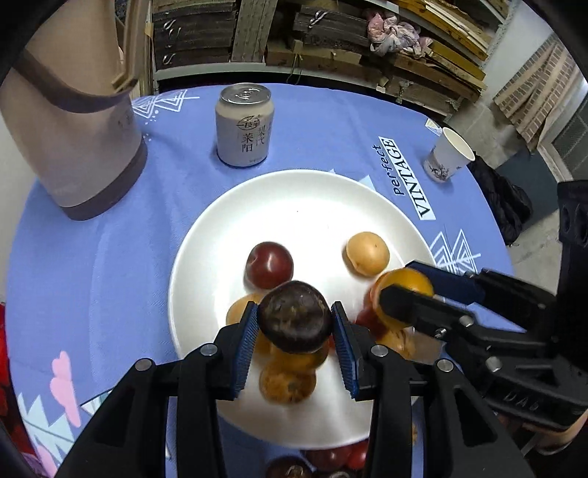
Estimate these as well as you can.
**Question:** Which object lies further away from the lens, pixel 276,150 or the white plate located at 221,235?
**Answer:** Probably pixel 276,150.

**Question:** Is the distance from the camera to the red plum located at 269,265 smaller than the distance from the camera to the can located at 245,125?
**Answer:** yep

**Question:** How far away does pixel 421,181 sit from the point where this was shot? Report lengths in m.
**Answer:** Somewhere near 0.317 metres.

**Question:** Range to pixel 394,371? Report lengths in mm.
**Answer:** Close to 64 millimetres.

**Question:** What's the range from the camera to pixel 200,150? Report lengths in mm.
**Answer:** The depth is 255 millimetres.

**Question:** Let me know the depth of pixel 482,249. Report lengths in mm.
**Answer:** Close to 291 millimetres.

